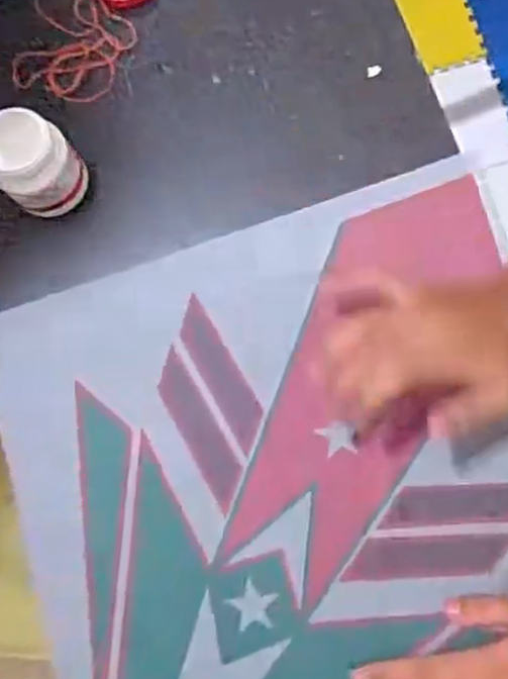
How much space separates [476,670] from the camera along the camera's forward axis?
50.8cm

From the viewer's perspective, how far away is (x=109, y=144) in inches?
23.85

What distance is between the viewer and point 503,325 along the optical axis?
0.463 m

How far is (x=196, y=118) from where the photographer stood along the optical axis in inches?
23.57

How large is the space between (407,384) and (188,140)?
0.277 m

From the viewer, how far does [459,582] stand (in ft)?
1.744

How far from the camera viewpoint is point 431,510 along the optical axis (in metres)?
0.543

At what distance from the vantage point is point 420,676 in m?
0.517

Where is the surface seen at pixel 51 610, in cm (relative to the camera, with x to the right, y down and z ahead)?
(-14.1, 18.8, 56.7)

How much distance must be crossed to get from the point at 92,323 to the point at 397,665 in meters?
0.318

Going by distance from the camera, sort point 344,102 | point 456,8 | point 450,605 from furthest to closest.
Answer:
point 456,8
point 344,102
point 450,605

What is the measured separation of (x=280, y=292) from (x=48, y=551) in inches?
9.80

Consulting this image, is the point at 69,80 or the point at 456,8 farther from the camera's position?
the point at 456,8

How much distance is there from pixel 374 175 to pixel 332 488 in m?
0.244

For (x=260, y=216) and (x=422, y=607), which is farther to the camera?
(x=260, y=216)

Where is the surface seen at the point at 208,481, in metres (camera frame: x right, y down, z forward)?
(-0.031, 0.099, 0.555)

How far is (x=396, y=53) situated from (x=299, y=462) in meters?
0.337

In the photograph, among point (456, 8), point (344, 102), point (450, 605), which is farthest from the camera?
point (456, 8)

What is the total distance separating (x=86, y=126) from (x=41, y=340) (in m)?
0.178

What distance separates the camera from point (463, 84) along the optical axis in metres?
1.339

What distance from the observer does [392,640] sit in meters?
0.528

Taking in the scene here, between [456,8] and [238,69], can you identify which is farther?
[456,8]

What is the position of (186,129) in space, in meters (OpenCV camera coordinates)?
(-0.055, -0.170, 0.599)
